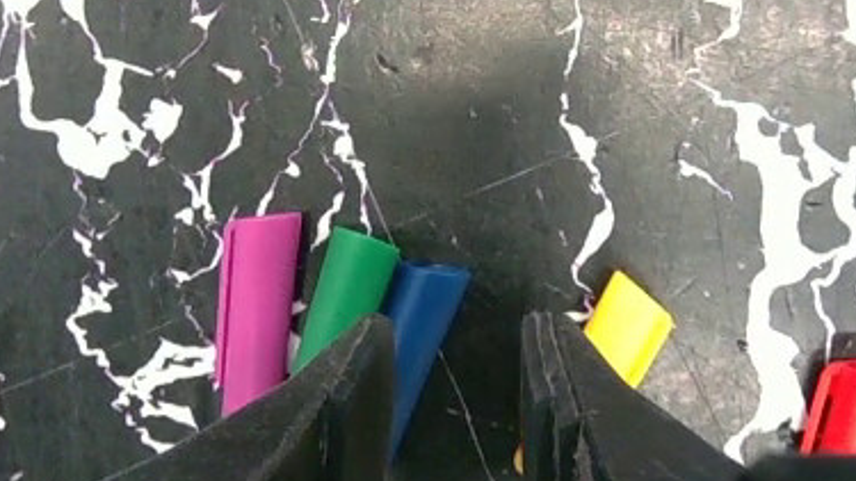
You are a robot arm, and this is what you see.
> If a hand at the photo's centre reaches for the yellow cap @ (631, 327), does it go right or left?
right
> Suppose the yellow cap @ (631, 327) gets towed away from the red cap @ (854, 404). Which side of the yellow cap @ (631, 327) is at the back, right or left?
right
> If this shot were printed on clear film and looked at from the back, would the red cap @ (854, 404) appear on the left or right of the purple cap @ (256, 313)?
left
> Scrolling through this picture from its lower end, which of the red cap @ (854, 404) or the yellow cap @ (631, 327) do you come across first?
the red cap
> Scrolling through this picture from its lower end, which of the purple cap @ (256, 313) or the red cap @ (854, 404) do you come across first?
the red cap
